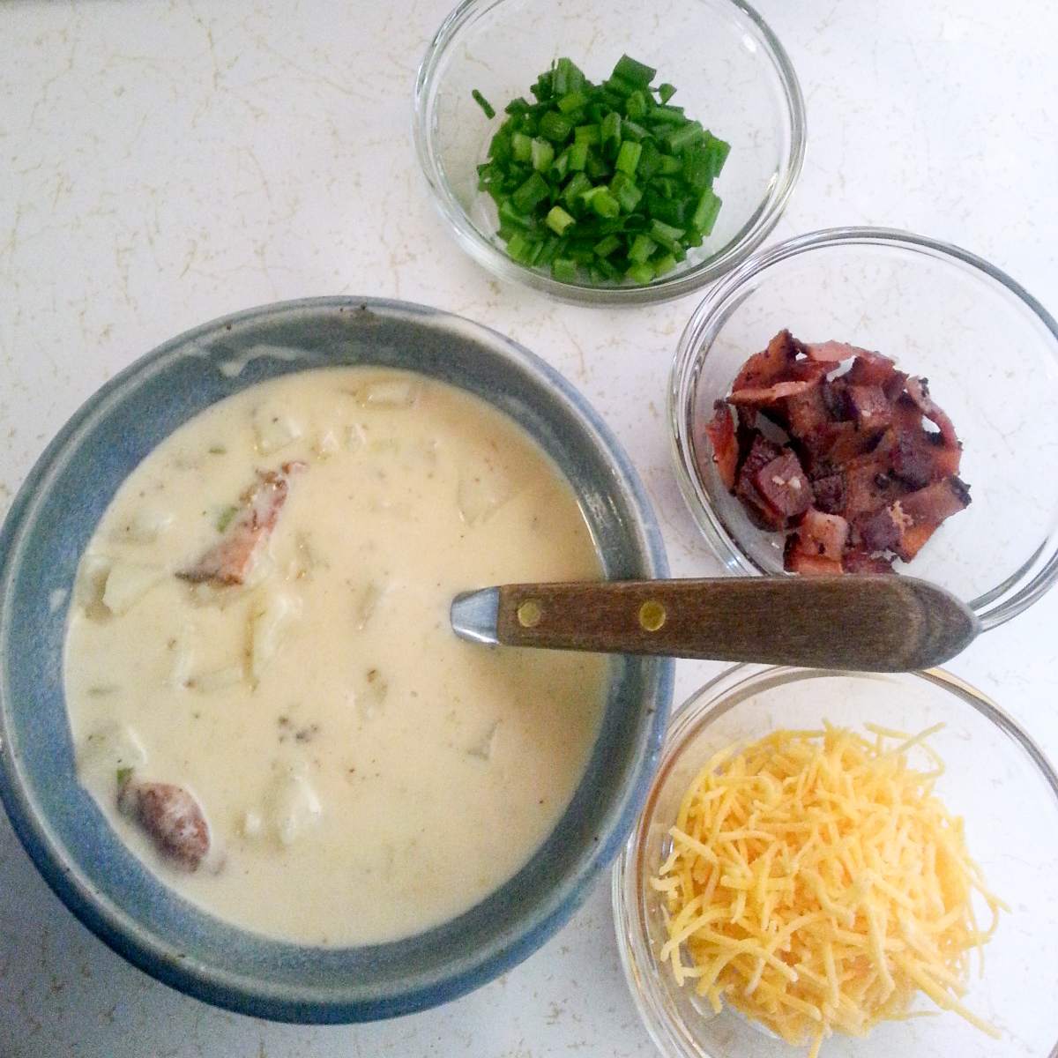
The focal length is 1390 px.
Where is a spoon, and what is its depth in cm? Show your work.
Location: (730, 621)
Opposite edges: (455, 613), (979, 625)
Apparent span = sqrt((979 - 455)^2 + (625 - 613)^2) = 524 px
Real span ≈ 11.2 cm
Distance from the camera = focal length * real span / apparent span = 1390 * 11.2 / 524 = 29.7 cm
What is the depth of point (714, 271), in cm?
39.8
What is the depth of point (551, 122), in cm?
39.5
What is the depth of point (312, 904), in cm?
34.7
